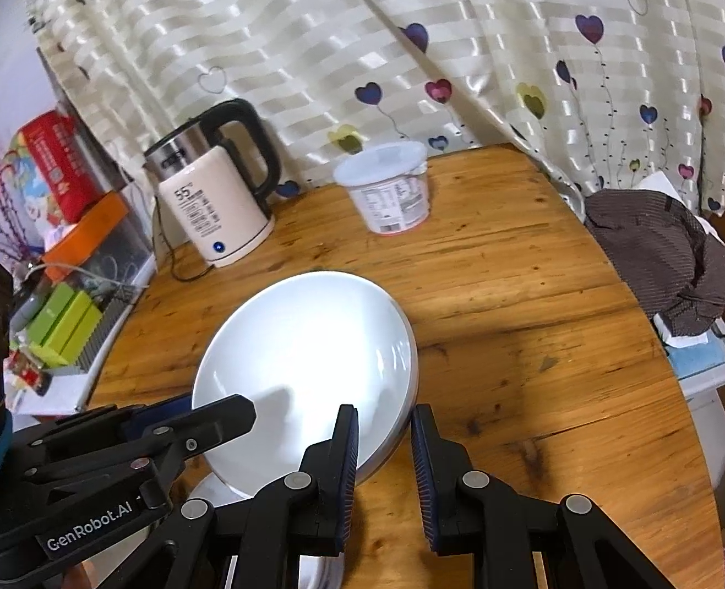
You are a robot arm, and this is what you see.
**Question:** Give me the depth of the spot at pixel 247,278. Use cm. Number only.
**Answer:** 47.2

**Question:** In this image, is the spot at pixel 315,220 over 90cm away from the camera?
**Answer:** no

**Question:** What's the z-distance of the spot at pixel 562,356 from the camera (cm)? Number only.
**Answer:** 22.6

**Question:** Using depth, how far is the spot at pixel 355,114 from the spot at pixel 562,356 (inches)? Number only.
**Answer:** 21.2

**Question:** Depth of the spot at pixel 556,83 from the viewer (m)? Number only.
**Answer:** 0.421

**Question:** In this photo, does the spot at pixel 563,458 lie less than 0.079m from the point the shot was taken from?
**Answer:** no

